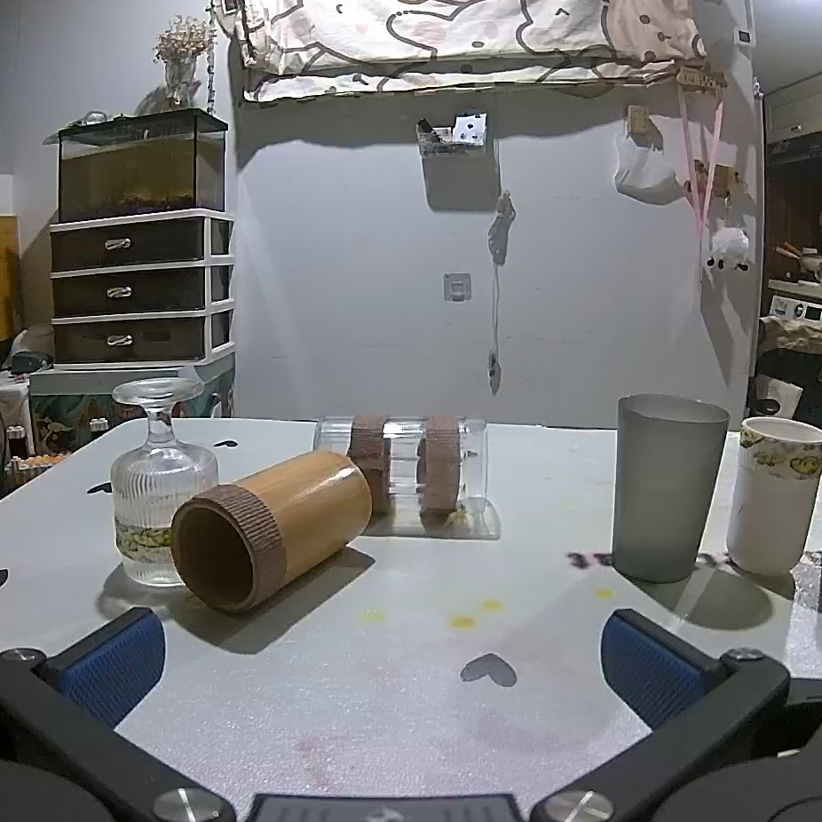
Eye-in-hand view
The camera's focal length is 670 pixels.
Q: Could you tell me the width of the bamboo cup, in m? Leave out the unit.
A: 0.065
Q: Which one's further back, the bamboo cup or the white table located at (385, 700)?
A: bamboo cup
